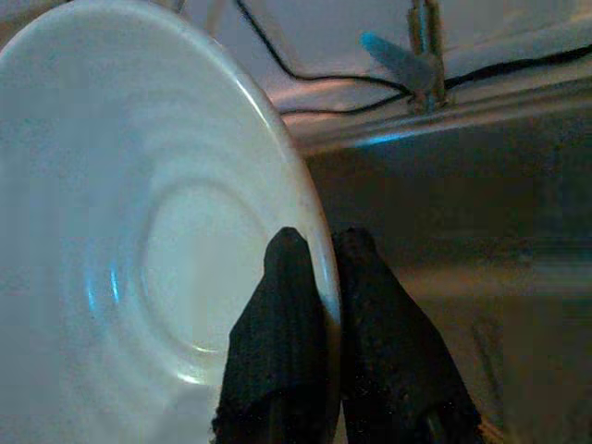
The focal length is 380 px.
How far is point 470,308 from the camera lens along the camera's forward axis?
353 millimetres

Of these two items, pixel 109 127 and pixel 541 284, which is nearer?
pixel 109 127

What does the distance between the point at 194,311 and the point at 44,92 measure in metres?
0.093

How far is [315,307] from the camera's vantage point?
68mm

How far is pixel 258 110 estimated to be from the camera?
0.076 m

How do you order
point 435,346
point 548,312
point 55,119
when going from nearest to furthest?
point 435,346
point 55,119
point 548,312

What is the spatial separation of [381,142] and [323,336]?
288mm

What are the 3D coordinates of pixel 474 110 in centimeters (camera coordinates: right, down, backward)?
(15.0, -9.1, -30.8)

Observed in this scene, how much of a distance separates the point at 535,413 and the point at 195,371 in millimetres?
268

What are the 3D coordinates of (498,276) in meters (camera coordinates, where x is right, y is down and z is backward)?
(0.196, 0.055, -0.356)

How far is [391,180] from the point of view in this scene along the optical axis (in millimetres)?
342

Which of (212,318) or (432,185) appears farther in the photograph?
(432,185)

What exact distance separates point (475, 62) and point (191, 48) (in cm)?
35.4

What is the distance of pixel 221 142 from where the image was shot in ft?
0.381

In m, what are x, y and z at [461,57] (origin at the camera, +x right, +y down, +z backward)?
(0.162, -0.158, -0.359)

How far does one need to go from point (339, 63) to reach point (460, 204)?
189mm

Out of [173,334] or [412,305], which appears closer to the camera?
[412,305]

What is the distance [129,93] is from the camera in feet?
0.402

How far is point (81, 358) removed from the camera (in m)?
0.157

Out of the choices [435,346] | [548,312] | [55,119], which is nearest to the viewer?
[435,346]

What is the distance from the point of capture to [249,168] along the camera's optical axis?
111 mm

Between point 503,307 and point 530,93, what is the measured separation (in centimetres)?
19.1

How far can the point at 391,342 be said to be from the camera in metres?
0.061
